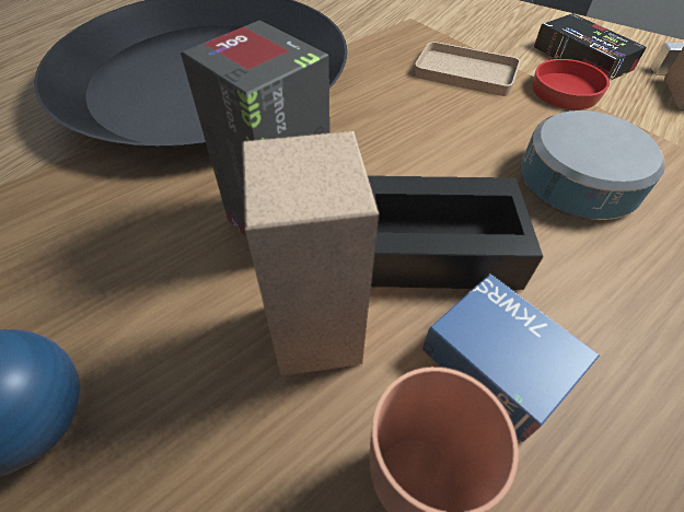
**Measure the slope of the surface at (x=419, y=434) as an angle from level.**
79 degrees

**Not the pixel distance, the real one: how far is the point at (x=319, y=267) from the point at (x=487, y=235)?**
5in

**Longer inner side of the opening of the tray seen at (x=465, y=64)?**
3in

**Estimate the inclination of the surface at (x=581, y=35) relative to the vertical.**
89 degrees

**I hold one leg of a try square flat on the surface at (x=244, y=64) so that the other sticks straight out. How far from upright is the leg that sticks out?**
0 degrees

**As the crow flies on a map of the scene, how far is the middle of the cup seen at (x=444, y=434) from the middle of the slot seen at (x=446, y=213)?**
6in

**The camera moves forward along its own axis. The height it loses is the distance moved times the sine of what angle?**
52 degrees

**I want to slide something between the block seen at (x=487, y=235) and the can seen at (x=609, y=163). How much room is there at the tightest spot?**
1in

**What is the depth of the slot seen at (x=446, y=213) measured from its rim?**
1in

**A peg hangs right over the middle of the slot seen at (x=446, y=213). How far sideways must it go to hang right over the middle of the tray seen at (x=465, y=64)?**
9in

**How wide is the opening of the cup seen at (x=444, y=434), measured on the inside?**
2in

